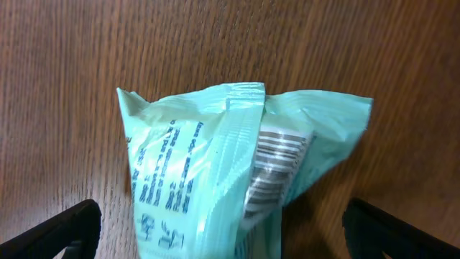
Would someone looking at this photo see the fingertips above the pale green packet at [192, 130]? no
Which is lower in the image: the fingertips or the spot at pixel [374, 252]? the spot at pixel [374, 252]
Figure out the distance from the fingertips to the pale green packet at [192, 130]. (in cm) 4.6 centimetres
